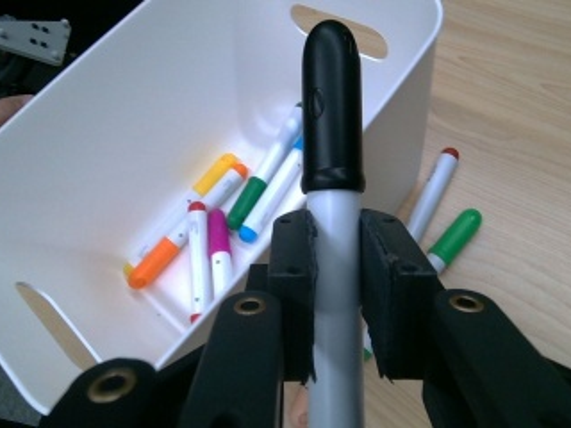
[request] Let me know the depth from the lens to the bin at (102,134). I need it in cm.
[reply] 27.3 cm
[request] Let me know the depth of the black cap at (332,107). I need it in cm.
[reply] 10.3 cm
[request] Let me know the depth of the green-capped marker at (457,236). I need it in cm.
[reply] 26.5 cm
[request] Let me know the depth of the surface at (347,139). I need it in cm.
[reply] 10.3 cm
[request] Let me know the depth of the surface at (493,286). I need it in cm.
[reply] 25.8 cm
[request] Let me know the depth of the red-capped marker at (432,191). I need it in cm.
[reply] 28.6 cm
